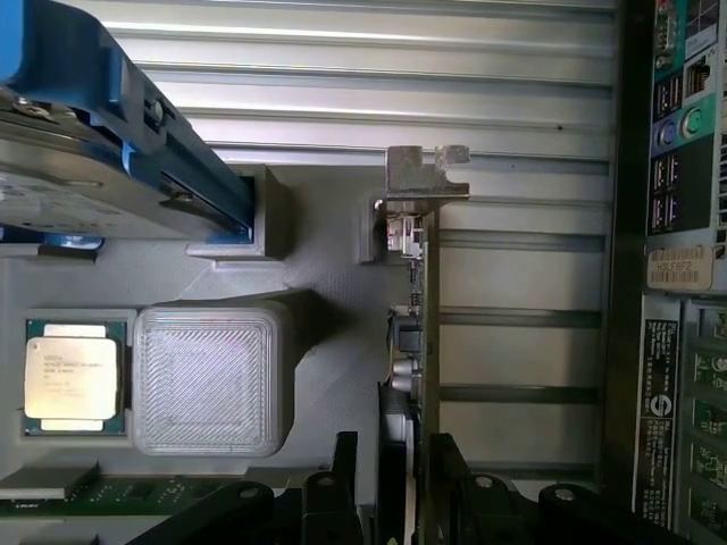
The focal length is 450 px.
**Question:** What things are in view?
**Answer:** Drive, processor chip, grey block, circuit card, computer ports, black gripper

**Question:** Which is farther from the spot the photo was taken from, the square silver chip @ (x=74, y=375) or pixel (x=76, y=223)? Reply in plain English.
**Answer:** The square silver chip @ (x=74, y=375).

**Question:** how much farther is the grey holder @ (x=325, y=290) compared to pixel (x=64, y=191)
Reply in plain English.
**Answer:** Close to 0.102 meters.

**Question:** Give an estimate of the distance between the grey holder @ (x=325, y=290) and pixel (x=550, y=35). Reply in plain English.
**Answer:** Estimated: 0.174 meters.

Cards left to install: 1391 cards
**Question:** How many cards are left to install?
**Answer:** 1391 cards

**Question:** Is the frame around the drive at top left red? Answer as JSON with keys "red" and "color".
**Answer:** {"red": false, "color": "blue"}

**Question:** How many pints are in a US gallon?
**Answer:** 8 pints

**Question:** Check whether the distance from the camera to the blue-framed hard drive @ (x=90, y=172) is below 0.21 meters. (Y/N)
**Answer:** Y.

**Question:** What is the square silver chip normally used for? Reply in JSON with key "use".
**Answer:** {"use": "processing instructions in a computer"}

